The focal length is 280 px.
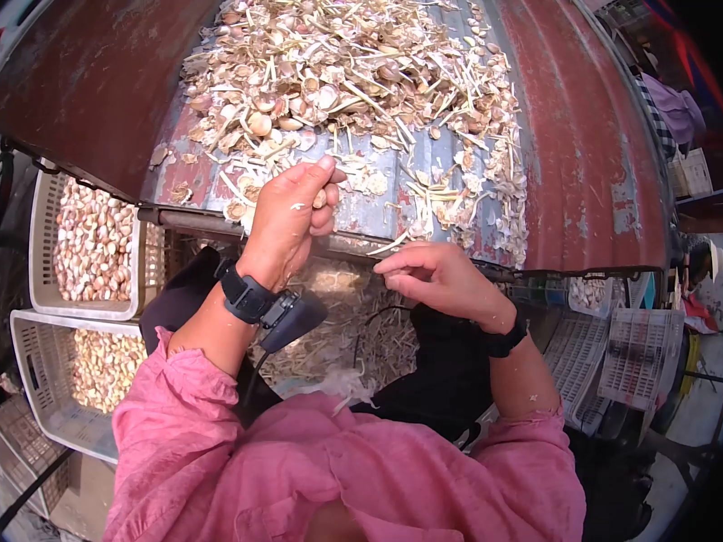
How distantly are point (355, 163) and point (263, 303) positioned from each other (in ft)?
0.71

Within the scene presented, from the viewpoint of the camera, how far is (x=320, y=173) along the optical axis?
0.734 feet

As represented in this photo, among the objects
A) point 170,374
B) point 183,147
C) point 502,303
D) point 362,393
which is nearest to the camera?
point 170,374

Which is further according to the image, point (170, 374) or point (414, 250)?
point (414, 250)

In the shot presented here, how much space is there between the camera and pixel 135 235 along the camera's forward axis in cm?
36.2

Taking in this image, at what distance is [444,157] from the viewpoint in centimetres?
38.2

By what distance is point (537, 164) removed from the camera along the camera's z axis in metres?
0.39

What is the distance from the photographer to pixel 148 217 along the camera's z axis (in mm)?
282

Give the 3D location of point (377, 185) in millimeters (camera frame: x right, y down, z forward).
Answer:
(22, -108, 340)

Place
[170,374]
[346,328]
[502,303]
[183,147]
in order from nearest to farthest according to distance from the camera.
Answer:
1. [170,374]
2. [502,303]
3. [183,147]
4. [346,328]

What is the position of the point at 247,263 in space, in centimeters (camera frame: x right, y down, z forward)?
(-9.2, -0.6, 21.2)

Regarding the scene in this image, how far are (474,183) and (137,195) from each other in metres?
0.47

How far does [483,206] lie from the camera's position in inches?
15.50

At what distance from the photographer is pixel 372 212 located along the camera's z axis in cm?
33.9

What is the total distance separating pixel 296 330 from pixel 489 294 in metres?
0.18

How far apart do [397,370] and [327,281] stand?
369 millimetres

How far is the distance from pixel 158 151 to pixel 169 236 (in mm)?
338

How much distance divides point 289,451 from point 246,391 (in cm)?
9.5

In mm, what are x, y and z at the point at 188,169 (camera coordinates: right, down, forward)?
(-215, -130, 283)

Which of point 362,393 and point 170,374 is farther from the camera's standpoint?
point 362,393

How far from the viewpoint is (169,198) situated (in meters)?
0.27

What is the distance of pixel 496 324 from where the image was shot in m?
0.25

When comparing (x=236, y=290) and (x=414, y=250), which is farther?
(x=414, y=250)
